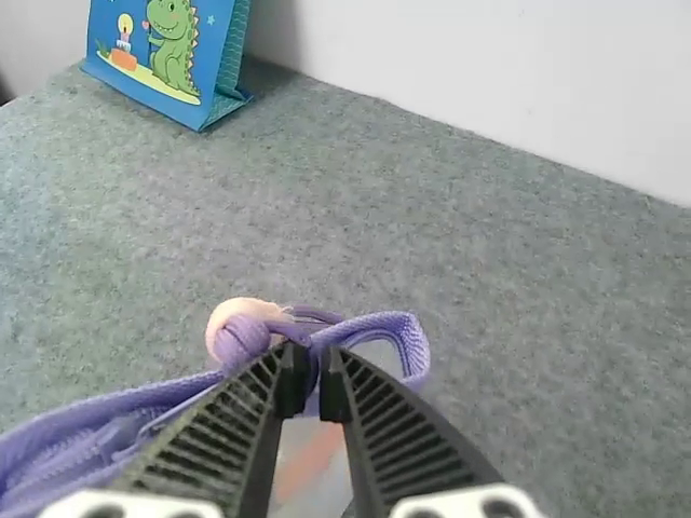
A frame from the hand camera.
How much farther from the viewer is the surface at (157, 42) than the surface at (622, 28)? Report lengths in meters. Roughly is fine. around 0.12 m
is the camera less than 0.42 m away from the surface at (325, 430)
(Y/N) Y
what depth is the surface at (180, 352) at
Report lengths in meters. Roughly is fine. around 0.34 m
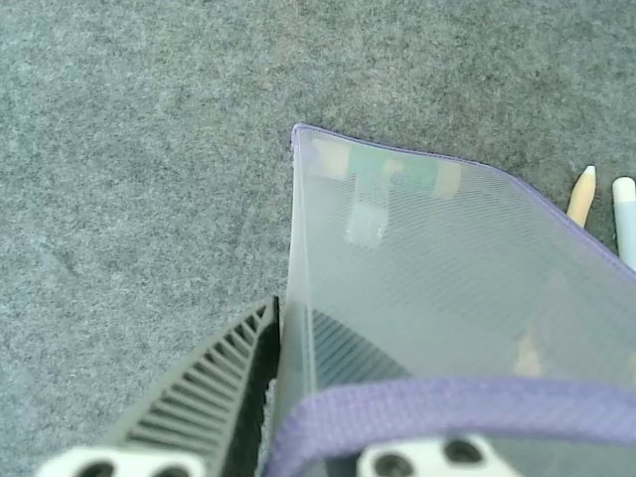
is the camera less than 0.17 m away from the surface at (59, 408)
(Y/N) N
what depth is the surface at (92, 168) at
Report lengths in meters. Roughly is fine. around 0.25 m
